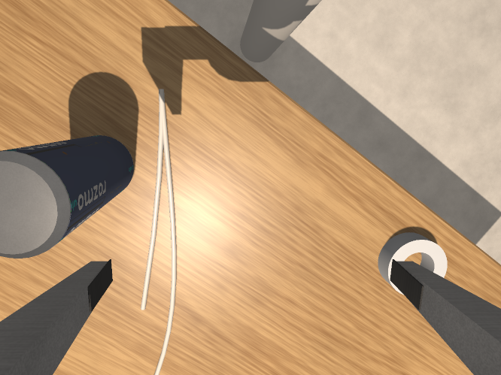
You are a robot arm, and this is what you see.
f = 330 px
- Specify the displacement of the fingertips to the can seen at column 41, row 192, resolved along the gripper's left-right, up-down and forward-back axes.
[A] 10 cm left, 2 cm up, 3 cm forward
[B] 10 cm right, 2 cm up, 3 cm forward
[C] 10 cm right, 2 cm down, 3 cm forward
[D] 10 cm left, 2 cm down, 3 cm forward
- [A]
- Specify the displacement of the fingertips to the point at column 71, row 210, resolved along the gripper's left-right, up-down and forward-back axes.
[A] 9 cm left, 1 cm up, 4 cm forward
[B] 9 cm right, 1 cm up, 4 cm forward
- [A]
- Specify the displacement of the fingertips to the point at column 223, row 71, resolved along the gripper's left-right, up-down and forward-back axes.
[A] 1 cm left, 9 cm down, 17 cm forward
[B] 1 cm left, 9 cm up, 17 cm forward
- [B]
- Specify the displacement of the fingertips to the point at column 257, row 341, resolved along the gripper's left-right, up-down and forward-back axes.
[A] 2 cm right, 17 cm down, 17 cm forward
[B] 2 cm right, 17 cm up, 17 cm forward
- [A]
